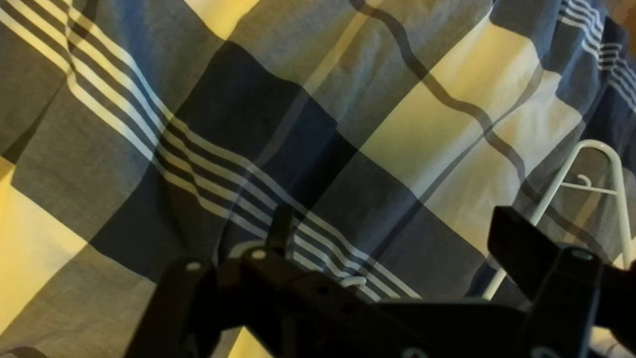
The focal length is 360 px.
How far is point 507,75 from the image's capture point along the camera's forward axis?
0.286 metres

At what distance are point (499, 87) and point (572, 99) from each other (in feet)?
0.305

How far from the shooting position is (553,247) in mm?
127

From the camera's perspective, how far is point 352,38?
253mm

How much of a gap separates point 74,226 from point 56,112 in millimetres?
63

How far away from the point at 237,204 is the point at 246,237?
3.0 cm

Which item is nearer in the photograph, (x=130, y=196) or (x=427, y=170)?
(x=130, y=196)

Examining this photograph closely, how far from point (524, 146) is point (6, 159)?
0.365 metres

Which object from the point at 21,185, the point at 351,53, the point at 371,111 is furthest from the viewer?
the point at 371,111

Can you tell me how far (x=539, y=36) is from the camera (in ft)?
0.972

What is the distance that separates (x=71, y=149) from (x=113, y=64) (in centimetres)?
5.2

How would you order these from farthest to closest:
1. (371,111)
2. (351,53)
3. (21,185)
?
(371,111), (351,53), (21,185)

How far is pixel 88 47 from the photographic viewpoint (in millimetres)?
199

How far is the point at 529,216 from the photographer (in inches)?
13.09

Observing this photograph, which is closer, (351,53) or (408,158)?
(351,53)

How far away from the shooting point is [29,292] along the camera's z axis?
0.621 ft

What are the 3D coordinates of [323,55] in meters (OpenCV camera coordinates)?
(0.002, -0.084, 0.246)

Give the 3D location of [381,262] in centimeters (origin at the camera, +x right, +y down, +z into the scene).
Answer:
(4.9, 6.6, 29.4)

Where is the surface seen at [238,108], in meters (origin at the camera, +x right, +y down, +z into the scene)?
(-0.052, -0.046, 0.231)

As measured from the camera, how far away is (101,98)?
19.8 centimetres

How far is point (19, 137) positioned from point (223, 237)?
0.130 meters

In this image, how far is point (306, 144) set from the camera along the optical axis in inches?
9.97

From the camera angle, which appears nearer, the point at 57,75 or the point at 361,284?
the point at 57,75
